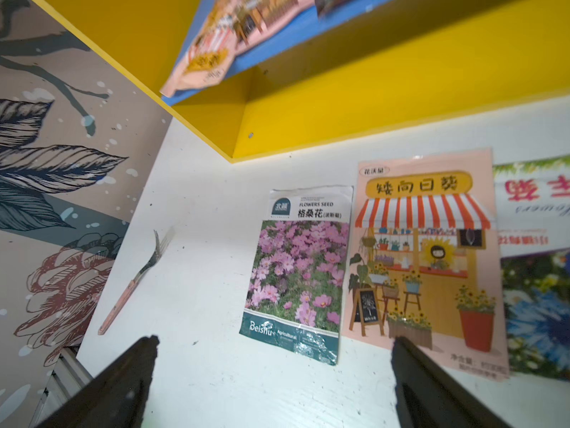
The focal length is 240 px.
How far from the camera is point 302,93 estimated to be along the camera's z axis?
0.361 meters

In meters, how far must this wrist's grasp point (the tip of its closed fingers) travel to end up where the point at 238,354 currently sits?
0.214

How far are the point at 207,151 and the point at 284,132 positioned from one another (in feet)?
0.603

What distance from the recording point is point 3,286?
408mm

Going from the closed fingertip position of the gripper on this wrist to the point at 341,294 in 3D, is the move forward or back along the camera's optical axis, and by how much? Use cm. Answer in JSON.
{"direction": "forward", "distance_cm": 14.9}

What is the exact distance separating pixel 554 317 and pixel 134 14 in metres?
0.458

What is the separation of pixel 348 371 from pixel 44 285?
0.590 meters

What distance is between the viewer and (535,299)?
0.178 meters

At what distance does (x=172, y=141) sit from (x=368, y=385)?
0.565 metres

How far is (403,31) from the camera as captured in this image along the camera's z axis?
0.304m

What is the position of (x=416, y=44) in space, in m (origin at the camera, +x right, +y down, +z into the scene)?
(0.153, -0.185, 0.290)

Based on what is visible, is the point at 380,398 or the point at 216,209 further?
the point at 216,209

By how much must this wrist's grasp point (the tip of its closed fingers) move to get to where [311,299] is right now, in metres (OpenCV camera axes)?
(0.032, 0.034, 0.161)

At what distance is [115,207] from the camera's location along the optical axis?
55.3cm

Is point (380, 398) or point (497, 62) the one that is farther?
point (497, 62)

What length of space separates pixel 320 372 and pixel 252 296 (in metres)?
0.107

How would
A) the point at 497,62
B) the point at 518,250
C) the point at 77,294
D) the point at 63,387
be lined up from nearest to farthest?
the point at 518,250 < the point at 497,62 < the point at 63,387 < the point at 77,294

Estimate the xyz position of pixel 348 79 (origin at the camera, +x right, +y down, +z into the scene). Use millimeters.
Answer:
(83, -168, 326)

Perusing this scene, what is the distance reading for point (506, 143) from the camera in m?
0.222

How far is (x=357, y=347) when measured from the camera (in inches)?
8.78

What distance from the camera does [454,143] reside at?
0.243 m

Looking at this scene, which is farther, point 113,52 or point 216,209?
point 216,209

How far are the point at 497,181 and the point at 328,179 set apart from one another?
0.153 m

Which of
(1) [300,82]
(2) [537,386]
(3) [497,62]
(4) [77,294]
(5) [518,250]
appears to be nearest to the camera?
(2) [537,386]

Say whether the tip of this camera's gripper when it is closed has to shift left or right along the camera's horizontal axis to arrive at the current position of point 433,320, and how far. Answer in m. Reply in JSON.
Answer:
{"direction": "right", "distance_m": 0.124}

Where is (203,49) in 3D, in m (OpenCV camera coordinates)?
(-0.090, -0.168, 0.256)

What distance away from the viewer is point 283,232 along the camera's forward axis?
305mm
